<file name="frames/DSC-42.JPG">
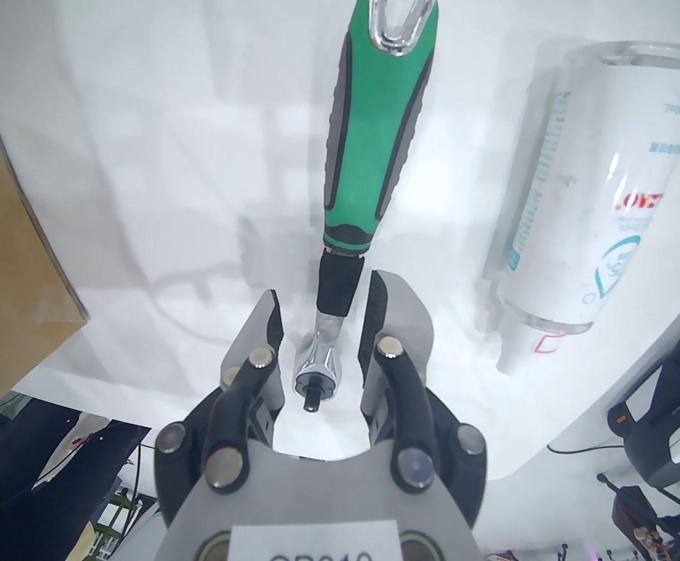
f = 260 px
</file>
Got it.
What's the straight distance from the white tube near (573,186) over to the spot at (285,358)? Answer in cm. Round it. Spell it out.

eighteen centimetres

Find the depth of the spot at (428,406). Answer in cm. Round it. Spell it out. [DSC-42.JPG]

seven centimetres

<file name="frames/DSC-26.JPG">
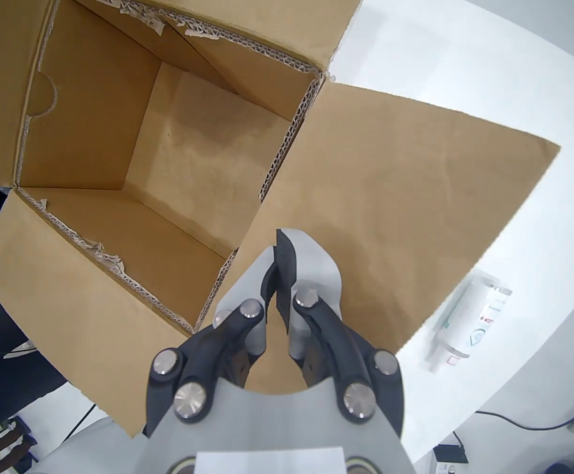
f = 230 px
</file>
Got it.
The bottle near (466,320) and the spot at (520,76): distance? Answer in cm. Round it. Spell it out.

twenty-nine centimetres

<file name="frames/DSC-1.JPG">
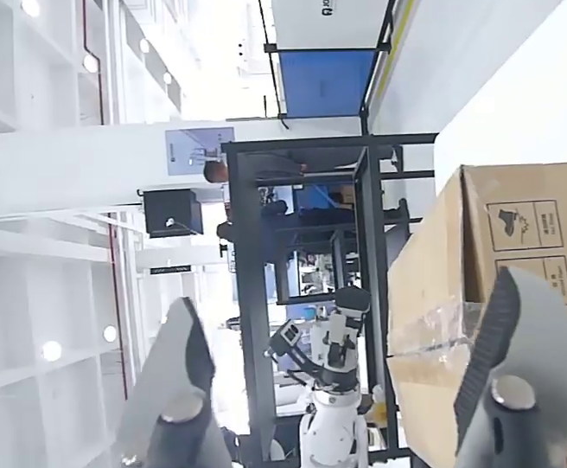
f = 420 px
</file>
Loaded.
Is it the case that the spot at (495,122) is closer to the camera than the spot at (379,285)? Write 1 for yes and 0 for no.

1

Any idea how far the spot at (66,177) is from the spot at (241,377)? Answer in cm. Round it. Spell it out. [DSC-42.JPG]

fifteen centimetres

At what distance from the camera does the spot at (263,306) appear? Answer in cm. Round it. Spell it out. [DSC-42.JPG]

eleven centimetres

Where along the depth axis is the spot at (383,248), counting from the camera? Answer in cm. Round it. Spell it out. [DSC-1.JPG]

ninety-six centimetres

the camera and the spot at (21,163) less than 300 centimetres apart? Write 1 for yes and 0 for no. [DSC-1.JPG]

0

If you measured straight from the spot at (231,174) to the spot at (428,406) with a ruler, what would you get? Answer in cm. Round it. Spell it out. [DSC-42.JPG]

twelve centimetres

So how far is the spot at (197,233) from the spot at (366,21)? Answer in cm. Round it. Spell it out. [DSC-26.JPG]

thirty-seven centimetres

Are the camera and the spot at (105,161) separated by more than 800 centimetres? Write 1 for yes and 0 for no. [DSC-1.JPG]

0

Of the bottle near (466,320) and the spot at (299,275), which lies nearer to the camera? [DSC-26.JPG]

the spot at (299,275)

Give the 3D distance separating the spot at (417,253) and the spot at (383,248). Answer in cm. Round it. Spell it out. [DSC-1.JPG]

fifty-seven centimetres

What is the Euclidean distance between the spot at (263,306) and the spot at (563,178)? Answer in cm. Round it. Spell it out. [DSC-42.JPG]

twelve centimetres

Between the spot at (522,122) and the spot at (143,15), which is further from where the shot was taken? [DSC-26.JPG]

the spot at (522,122)

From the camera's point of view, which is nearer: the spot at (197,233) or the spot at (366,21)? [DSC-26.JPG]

the spot at (366,21)

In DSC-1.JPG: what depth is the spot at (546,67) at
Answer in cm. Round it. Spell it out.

forty-one centimetres

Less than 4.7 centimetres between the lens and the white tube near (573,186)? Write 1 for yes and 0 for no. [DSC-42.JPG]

0

